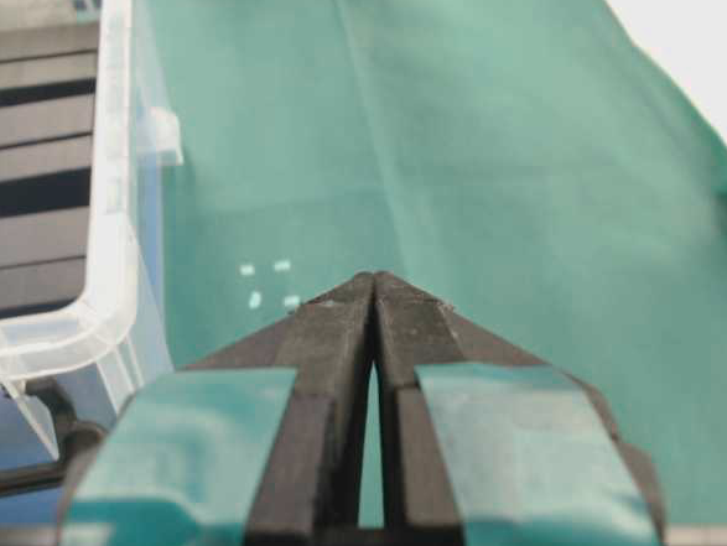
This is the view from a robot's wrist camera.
The camera is separated from the spot at [611, 390] by 417 mm.
Of the spot at [112, 315] and the spot at [702, 425], the camera is farther from the spot at [702, 425].
The picture puts the spot at [245, 204] at a depth of 509 mm.
The range from the camera to the spot at [520, 405] is 84 mm.
The spot at [524, 300] lies at roughly 458 mm from the camera.
